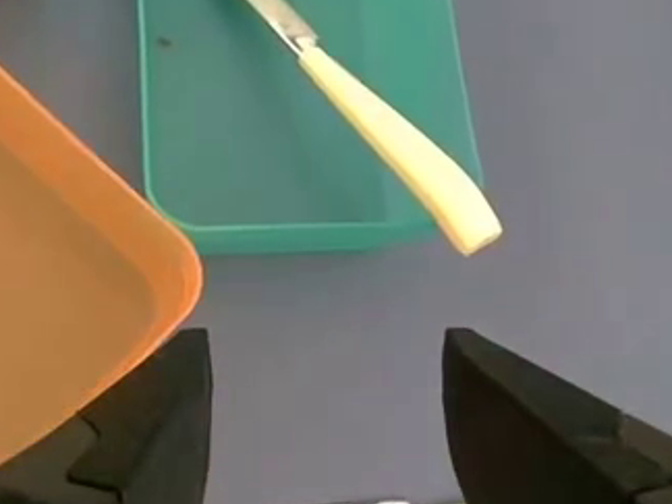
> How far does the arm still need to advance before the fingertips are even with the cream-handled knife at (355, 98)?
approximately 17.1 cm
> Horizontal and vertical move so the jaws point at the cream-handled knife at (355, 98)?
2.7 cm right, 2.2 cm up
